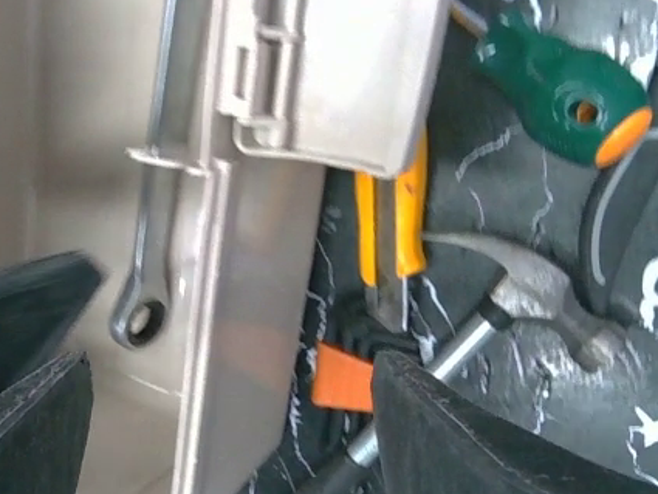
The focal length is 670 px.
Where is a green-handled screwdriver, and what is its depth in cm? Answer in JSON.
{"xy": [548, 82], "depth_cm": 21.5}
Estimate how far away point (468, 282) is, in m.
0.273
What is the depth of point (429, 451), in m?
0.104
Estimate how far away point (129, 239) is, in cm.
36.2
